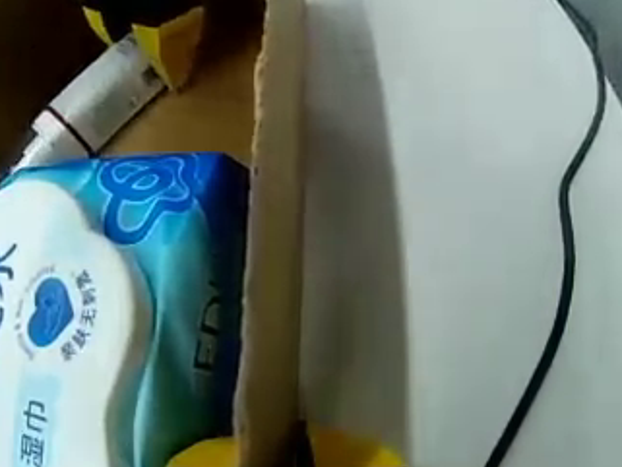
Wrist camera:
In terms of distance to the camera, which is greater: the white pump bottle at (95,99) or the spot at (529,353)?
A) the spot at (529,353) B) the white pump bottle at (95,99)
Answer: B
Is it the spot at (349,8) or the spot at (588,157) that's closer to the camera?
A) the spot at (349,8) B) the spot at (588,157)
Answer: B
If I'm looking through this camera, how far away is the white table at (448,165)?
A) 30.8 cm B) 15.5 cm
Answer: B
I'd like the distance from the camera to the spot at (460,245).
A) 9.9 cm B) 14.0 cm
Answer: B
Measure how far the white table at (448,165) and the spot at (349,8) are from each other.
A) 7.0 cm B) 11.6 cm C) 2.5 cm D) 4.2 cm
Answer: B
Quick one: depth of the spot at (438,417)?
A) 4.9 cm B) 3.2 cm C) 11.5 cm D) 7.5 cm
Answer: C
